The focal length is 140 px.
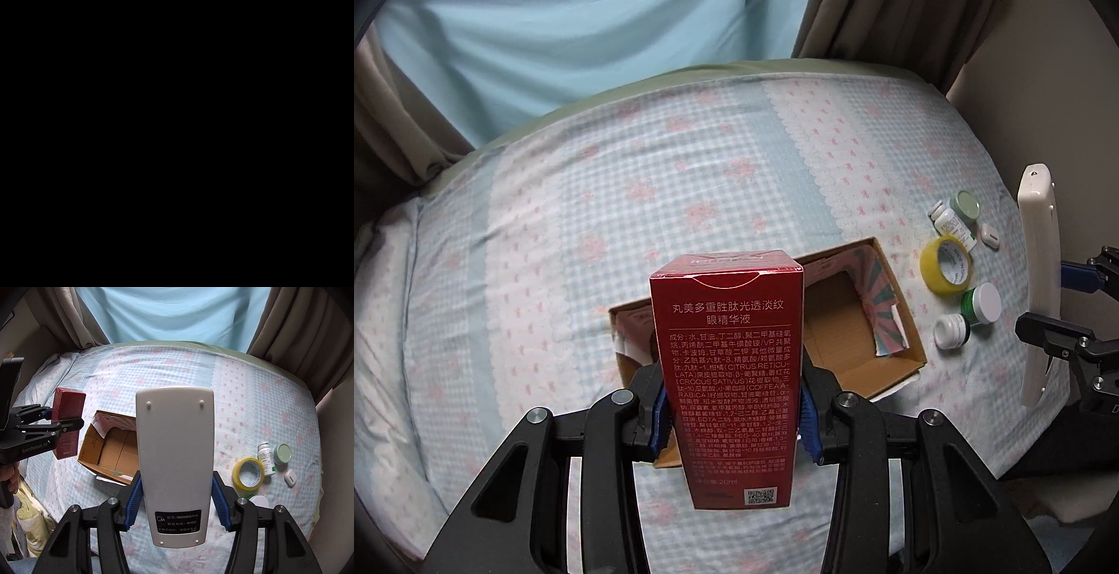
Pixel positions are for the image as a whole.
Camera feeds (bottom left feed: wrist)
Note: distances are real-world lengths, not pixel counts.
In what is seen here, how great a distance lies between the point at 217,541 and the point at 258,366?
2.401 ft

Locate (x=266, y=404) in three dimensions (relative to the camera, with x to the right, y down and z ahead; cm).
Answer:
(35.3, -10.7, 45.5)

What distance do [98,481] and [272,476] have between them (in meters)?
0.551

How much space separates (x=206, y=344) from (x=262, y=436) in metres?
0.502

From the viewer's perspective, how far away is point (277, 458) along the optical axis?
13.80 inches

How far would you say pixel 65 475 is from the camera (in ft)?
1.138

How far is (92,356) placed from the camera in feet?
1.923

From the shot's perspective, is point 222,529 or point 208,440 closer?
point 208,440

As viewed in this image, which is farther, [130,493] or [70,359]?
[70,359]

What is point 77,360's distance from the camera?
1.935ft

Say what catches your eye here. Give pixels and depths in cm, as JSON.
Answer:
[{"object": "pill bottle", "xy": [266, 461], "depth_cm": 33.9}, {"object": "white-lidded jar", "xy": [258, 501], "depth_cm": 29.0}, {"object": "white remote", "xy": [176, 465], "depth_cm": 9.4}, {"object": "tape roll", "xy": [248, 473], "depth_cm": 35.9}]

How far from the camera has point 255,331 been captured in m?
0.544

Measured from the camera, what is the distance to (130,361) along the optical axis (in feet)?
1.789

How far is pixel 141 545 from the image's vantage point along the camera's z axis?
273 mm

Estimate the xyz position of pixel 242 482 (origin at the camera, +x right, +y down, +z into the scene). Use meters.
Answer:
(0.190, 0.150, 0.349)

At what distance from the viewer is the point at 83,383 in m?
0.509

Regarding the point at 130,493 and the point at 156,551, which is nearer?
the point at 130,493

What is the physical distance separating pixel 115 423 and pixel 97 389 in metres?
0.235
